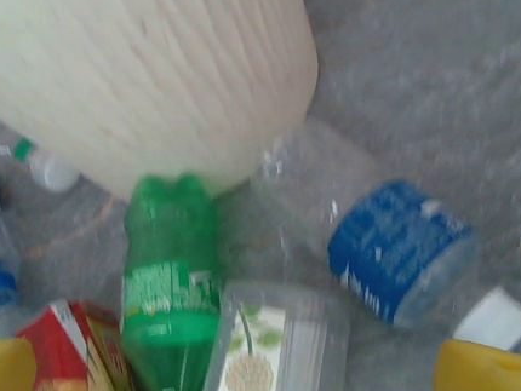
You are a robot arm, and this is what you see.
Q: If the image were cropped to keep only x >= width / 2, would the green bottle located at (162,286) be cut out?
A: yes
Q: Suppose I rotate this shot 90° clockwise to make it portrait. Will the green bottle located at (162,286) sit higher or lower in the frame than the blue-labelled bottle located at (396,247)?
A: higher
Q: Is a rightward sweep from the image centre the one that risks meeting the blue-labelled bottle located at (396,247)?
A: yes
